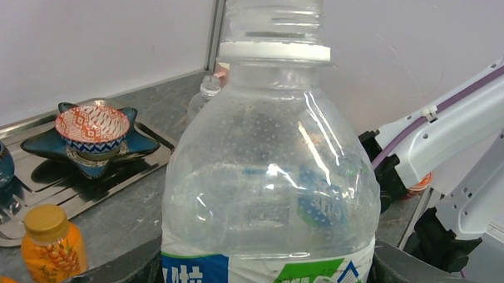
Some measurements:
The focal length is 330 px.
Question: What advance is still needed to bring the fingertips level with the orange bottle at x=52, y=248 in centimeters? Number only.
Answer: 9.3

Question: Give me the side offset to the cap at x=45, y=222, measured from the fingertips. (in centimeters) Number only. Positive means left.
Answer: 24.7

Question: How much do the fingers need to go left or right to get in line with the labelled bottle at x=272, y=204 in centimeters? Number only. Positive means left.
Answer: -0.2

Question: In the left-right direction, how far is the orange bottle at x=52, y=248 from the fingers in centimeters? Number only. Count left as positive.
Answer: 24.8

